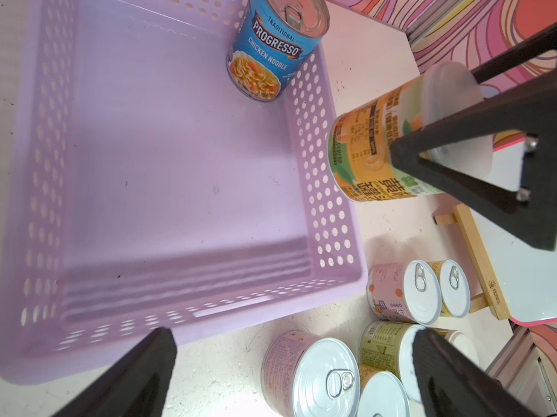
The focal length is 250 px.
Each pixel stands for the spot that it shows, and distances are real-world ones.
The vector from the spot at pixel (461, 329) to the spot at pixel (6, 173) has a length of 61.5 centimetres.
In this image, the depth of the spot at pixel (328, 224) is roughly 29.0 centimetres.
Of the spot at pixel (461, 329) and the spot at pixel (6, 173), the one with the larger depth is the spot at pixel (461, 329).
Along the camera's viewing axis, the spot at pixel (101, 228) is 22.6 centimetres out.
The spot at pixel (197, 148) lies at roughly 28.1 centimetres from the camera.
